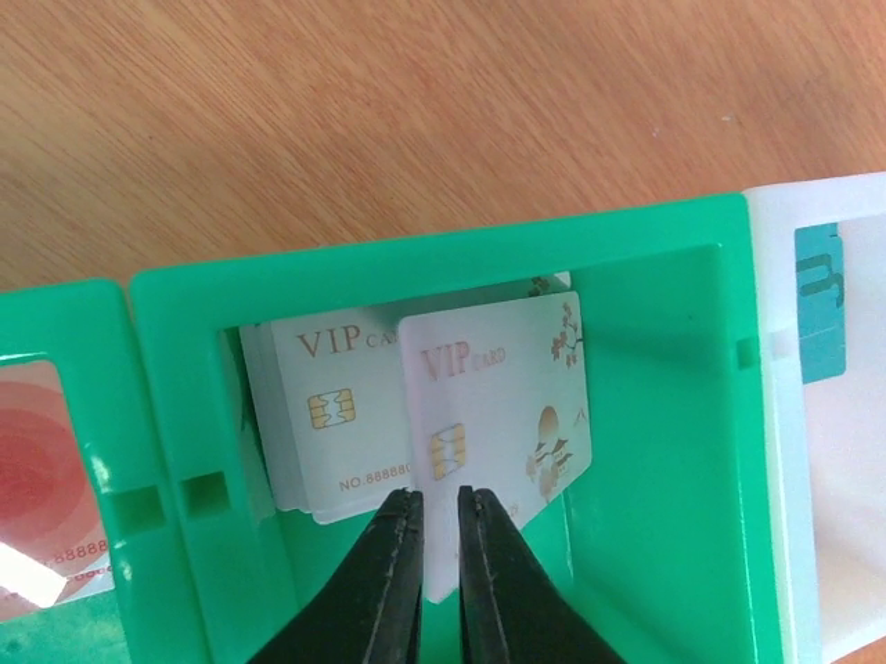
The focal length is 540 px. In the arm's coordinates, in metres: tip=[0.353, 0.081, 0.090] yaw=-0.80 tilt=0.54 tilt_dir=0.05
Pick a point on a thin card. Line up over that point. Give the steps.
Thin card: pixel (496, 386)
Where the gripper would land: (370, 442)
Offset right in the image ≈ 0.023 m
Offset up in the image ≈ 0.018 m
Image right, in the arm's axes = (cos(yaw), sin(yaw)) = (cos(-0.80), sin(-0.80)) = (0.697, -0.717)
Image up, in the arm's axes = (-sin(yaw), cos(yaw)) = (0.717, 0.697)
Move = offset right × image right + offset up × image up = 0.023 × (0.697, -0.717) + 0.018 × (0.717, 0.697) = (0.029, -0.004) m
Target = tip + move = (0.353, 0.081) + (0.029, -0.004) = (0.382, 0.077) m
Distance to move = √(0.029² + (-0.004)²) = 0.029 m
Lined up before the move (within 0.02 m)? 0.029 ≥ 0.02, so no
